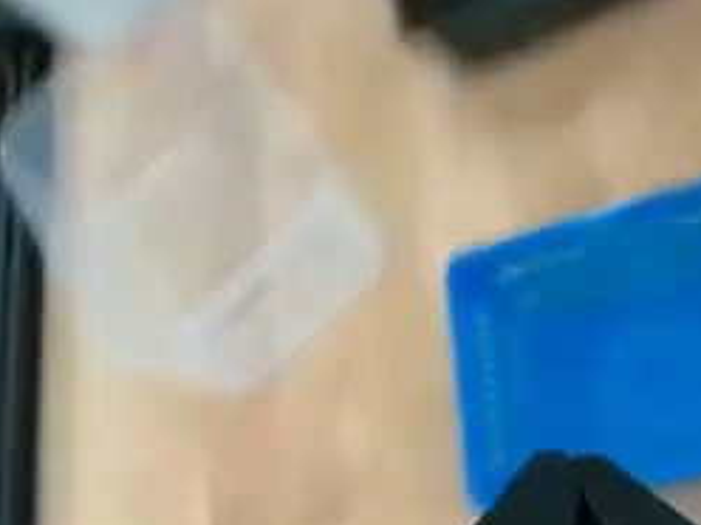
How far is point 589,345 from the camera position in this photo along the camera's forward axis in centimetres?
39.8

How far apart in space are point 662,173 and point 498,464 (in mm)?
165

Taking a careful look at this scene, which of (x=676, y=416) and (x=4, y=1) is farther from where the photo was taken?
(x=4, y=1)

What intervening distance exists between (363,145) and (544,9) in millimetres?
122

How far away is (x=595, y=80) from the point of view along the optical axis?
45.5cm

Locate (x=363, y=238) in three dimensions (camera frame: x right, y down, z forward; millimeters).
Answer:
(8, -12, 477)

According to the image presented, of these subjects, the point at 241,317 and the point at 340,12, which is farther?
the point at 340,12

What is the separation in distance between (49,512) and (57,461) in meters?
0.03

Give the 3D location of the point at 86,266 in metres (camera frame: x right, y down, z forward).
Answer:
(-0.157, 0.004, 0.591)

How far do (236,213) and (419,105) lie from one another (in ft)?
0.41

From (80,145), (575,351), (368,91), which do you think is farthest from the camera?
(80,145)

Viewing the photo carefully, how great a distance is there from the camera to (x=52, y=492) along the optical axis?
535 millimetres

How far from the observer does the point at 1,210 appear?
0.65 meters

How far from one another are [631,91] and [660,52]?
0.02 m

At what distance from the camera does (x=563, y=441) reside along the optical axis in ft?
1.27

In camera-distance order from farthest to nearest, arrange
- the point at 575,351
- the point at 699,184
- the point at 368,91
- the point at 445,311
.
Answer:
the point at 368,91 → the point at 445,311 → the point at 575,351 → the point at 699,184

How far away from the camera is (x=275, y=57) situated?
578mm

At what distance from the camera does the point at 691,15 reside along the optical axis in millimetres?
440

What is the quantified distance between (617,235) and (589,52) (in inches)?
5.41

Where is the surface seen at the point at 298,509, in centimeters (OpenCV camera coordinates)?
(-2.4, 12.1, 44.9)

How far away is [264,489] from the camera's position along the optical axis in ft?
1.52

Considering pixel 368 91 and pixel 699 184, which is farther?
pixel 368 91

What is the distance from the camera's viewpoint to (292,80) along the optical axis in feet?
1.85
